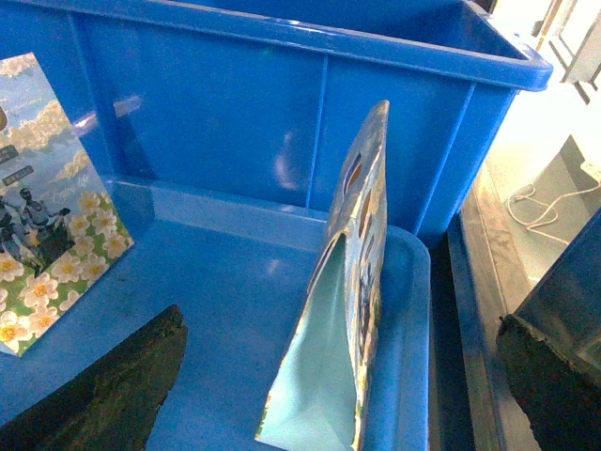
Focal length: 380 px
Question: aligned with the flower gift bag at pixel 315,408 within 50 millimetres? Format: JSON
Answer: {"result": false}

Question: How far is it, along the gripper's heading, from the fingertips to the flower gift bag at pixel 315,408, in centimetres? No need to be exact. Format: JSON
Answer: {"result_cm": 4}

